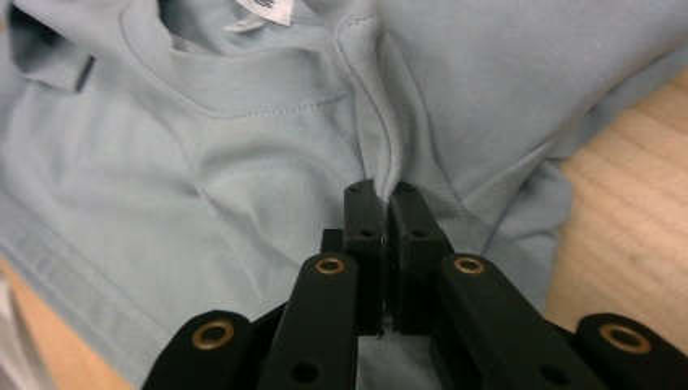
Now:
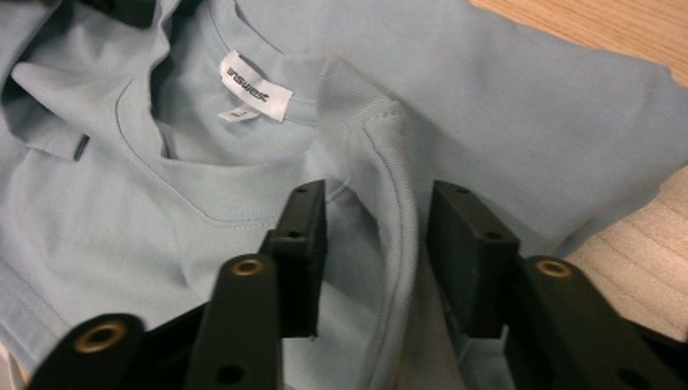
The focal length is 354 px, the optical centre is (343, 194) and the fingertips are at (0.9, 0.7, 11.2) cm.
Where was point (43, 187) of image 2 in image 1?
[45, 120]
